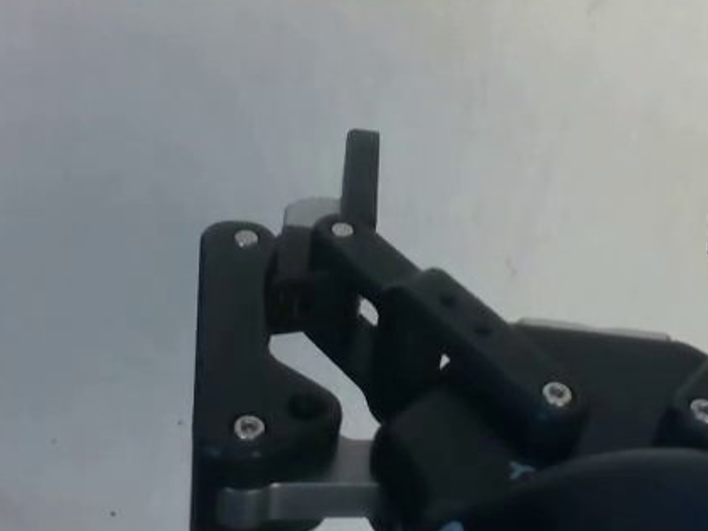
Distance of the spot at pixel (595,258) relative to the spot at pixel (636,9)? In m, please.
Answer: ~0.117 m.
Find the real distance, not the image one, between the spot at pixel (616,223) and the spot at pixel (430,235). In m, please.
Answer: ~0.084 m.
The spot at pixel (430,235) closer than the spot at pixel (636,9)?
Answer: No.
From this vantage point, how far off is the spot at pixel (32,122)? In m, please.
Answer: ~0.451 m.
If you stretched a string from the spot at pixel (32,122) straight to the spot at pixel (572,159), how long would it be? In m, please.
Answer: ~0.229 m.
